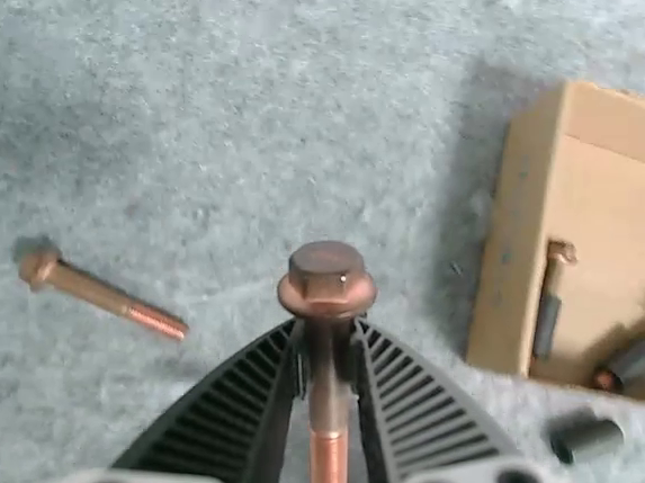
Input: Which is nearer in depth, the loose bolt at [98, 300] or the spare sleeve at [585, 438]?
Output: the loose bolt
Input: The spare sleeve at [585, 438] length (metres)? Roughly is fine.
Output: roughly 0.04 m
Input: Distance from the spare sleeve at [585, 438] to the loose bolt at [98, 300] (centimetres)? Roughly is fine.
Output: roughly 26 cm
